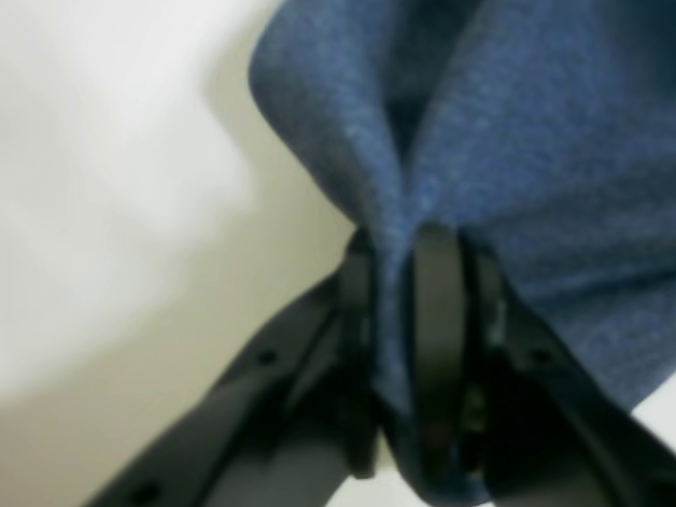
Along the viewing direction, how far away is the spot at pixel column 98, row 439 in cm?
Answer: 17.5 cm
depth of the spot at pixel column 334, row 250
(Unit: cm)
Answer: 15.6 cm
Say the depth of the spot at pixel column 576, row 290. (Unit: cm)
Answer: 12.5 cm
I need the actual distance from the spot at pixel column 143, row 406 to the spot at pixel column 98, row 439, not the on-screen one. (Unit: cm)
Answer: 1.8 cm
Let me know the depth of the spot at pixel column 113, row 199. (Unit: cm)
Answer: 17.6 cm
